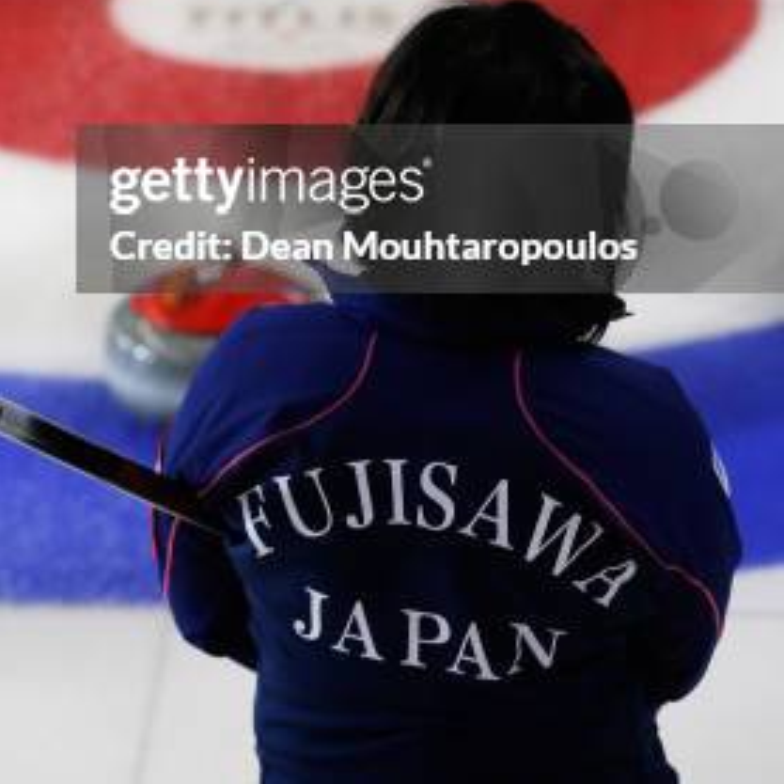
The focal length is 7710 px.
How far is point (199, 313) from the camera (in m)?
9.789
